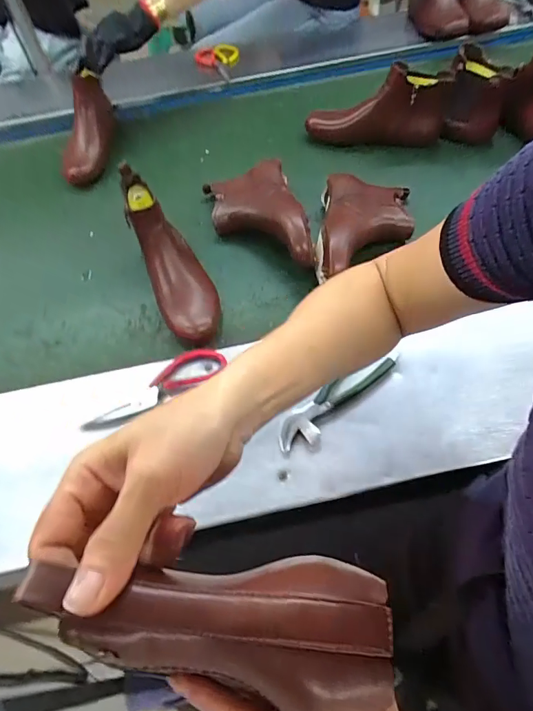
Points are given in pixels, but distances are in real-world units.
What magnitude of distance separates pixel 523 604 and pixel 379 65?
112.6 centimetres

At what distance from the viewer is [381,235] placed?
2.309 ft

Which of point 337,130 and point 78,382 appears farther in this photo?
point 337,130

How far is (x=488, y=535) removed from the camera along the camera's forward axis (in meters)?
0.38

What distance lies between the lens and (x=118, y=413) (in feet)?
1.81

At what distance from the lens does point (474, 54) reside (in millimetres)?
797

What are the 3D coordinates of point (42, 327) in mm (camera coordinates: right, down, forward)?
(-370, -46, 706)

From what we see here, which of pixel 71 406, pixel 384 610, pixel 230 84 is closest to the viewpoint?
pixel 384 610

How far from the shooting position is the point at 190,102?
1.05m

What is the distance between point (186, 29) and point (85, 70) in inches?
19.90

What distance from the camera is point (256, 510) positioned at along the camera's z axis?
0.48 metres

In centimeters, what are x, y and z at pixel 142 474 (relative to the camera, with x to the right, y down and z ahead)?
(-5.6, 5.4, 19.5)

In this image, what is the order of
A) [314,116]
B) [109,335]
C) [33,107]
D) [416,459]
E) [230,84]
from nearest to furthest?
1. [416,459]
2. [109,335]
3. [314,116]
4. [230,84]
5. [33,107]

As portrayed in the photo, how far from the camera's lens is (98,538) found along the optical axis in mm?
184

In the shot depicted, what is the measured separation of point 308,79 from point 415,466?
3.052 feet

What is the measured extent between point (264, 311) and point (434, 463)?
0.33 metres

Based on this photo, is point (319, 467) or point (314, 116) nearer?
point (319, 467)

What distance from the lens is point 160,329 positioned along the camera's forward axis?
66.7 cm

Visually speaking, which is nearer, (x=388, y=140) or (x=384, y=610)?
(x=384, y=610)

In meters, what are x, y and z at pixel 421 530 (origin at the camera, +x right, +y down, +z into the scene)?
(0.165, 0.186, 0.455)

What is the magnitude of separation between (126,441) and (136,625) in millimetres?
78

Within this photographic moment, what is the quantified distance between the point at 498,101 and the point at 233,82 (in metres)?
0.58

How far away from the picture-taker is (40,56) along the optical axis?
1.08m
